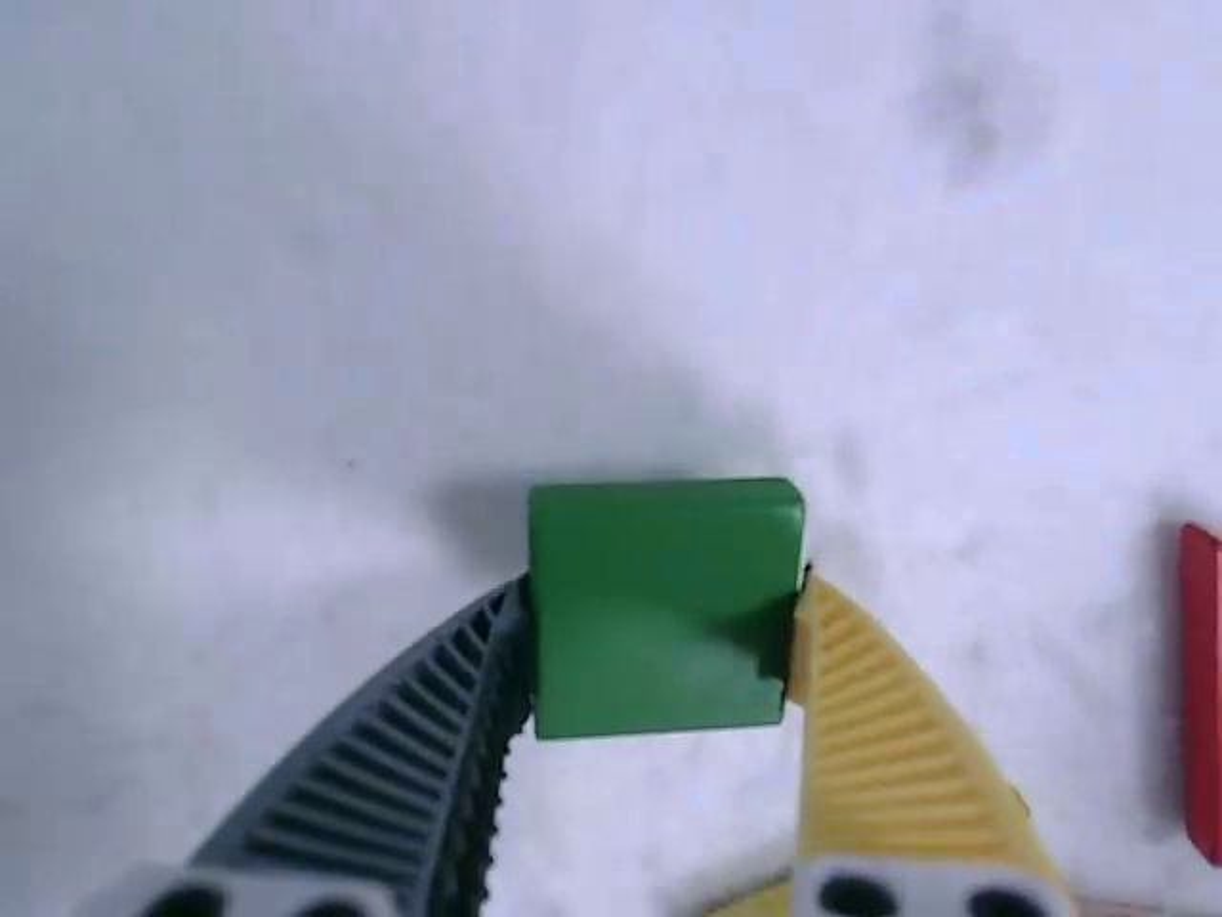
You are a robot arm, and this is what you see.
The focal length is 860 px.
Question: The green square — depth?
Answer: 4.6 inches

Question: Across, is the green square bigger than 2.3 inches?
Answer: No

